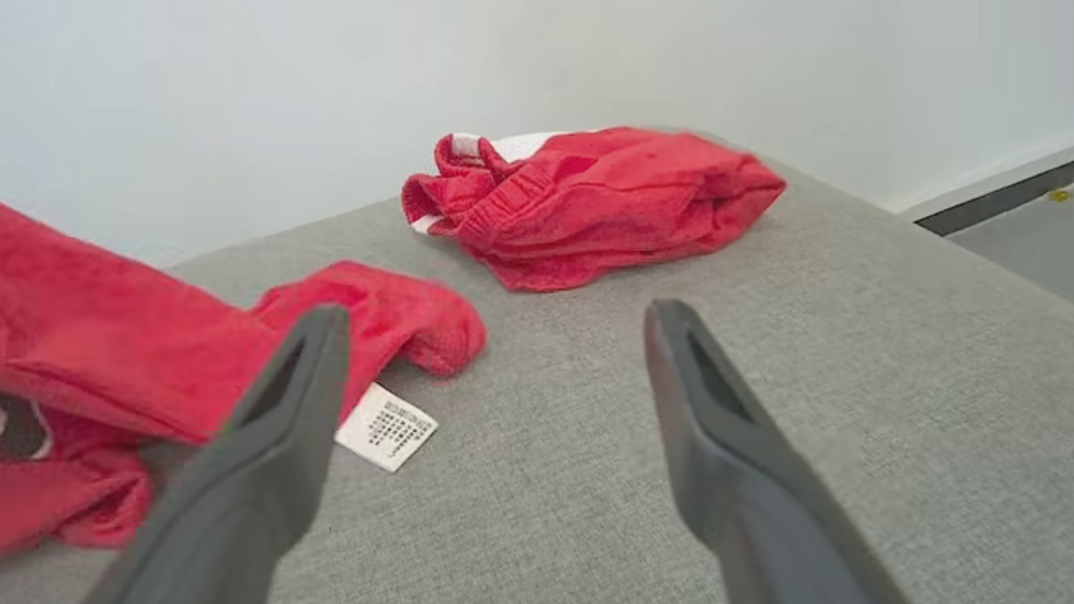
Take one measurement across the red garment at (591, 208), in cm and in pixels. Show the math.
Real size: about 19.1 cm
Edge pixels: (407, 216), (772, 202)
Size in the image = sqrt((772 - 407)^2 + (216 - 202)^2) = 365 px
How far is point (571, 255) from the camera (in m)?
0.342
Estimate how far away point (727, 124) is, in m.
0.749
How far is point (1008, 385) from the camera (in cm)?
25.5
